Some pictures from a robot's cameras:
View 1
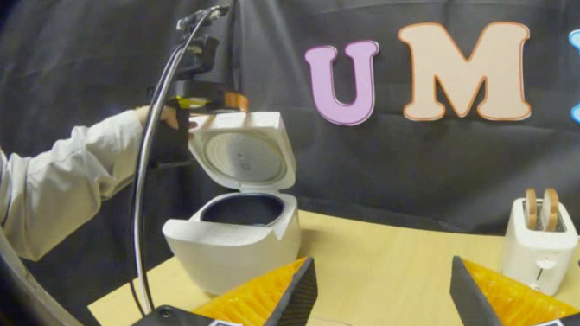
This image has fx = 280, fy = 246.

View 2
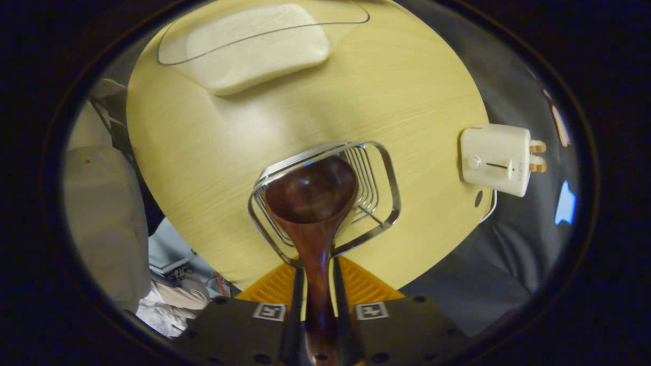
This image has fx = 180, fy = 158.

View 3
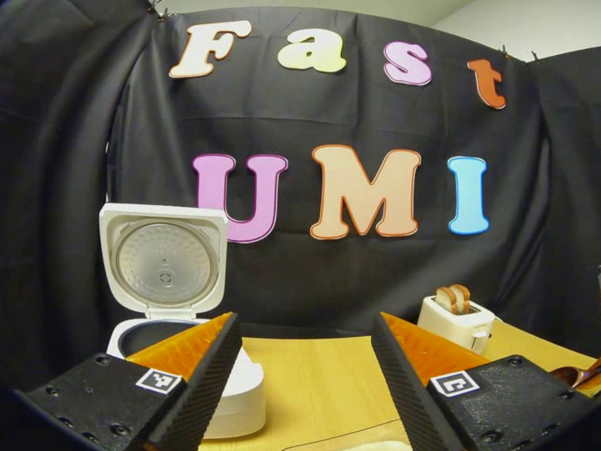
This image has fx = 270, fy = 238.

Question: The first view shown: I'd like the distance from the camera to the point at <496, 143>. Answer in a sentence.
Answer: Along the camera's viewing axis, the point at <496, 143> is 58.9 cm out.

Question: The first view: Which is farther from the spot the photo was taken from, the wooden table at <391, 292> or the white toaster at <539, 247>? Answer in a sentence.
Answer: Of the wooden table at <391, 292> and the white toaster at <539, 247>, the one sitting further away is the wooden table.

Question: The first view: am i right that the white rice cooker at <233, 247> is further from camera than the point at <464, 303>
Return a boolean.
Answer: True

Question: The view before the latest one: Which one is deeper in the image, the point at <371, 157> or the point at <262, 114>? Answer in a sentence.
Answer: Comparing how far the point at <262, 114> and the point at <371, 157> are from the camera, the farther is the point at <371, 157>.

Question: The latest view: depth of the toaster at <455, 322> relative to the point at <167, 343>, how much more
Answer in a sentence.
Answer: Along the optical axis, the toaster at <455, 322> is offset behind the point at <167, 343> by 39.0 cm.

